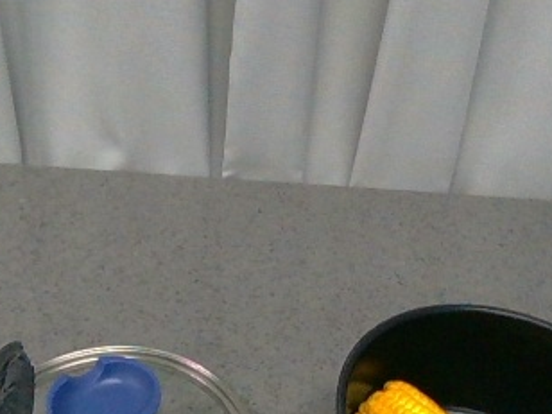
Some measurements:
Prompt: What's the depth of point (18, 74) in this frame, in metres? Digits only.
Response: 0.665

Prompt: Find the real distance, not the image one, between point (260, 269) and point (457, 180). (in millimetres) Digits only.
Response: 248

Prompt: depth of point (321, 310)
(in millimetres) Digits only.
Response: 545

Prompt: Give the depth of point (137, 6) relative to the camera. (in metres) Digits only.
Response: 0.616

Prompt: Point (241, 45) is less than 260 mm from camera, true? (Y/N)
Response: N

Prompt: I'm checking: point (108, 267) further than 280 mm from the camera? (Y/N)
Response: Y

